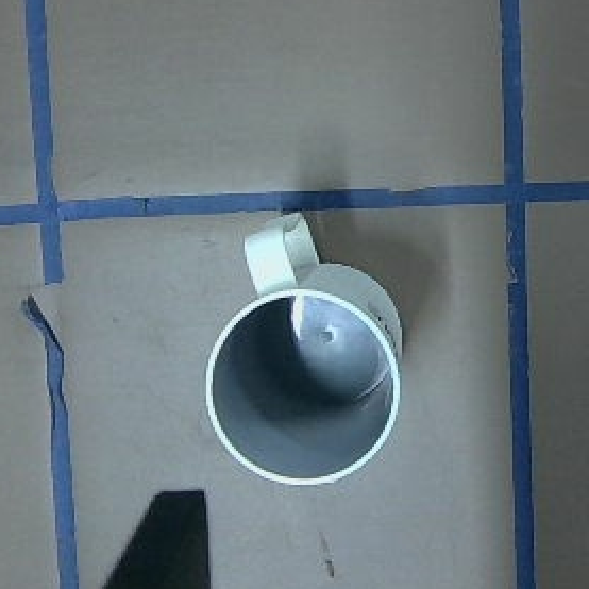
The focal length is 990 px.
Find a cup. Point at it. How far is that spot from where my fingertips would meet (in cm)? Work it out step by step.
Where the fingertips would meet: at (500, 515), depth ≈ 16.0 cm
Cup: at (303, 368), depth ≈ 50.9 cm
Ahead = object depth - fingertip depth = 50.9 - 16.0 = 34.9 cm
Right of the fingertips ≈ -7.5 cm
Down from the fingertips ≈ 5.0 cm
Straight-line distance = √(ahead² + right² + down²) = √(34.9² + (-7.5)² + 5.0²) = 36.0 cm
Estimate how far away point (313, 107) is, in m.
0.500
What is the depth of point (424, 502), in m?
0.513
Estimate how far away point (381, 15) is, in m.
0.497
